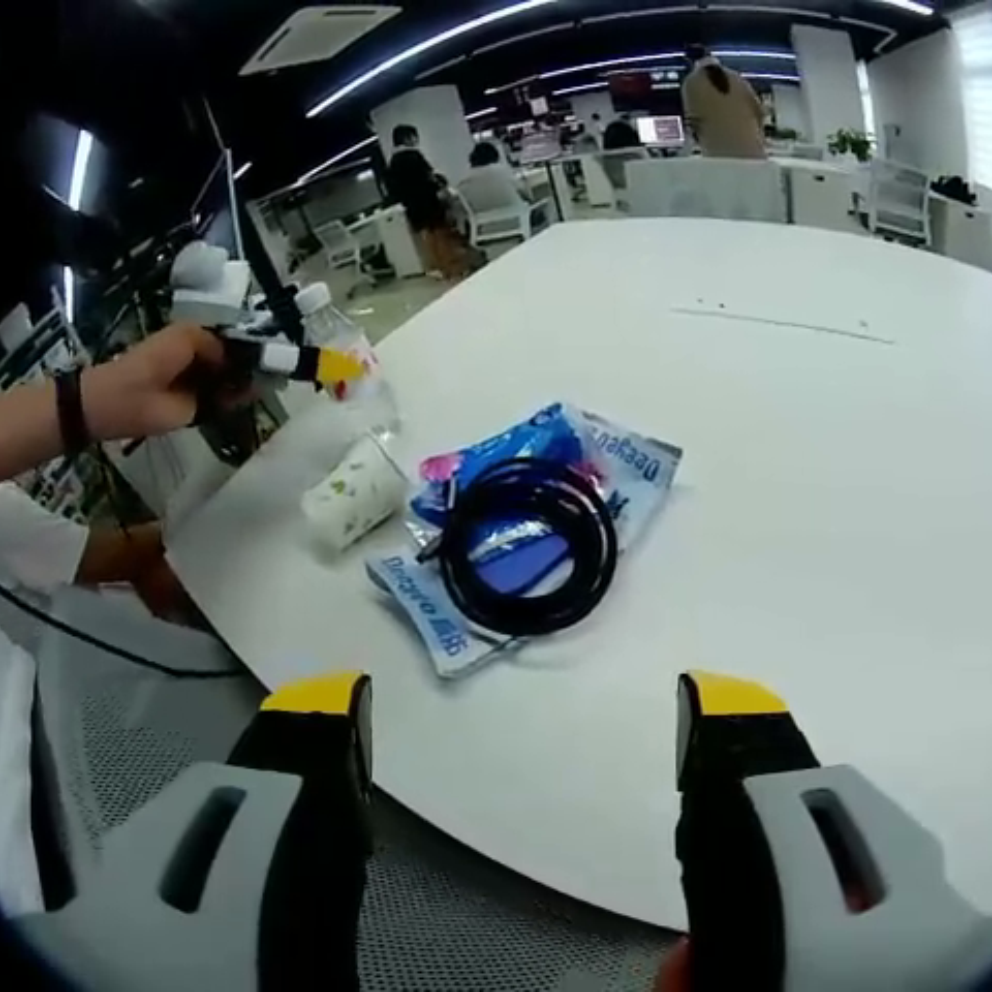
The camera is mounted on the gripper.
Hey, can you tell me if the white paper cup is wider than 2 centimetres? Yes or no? yes
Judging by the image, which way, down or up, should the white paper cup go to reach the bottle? up
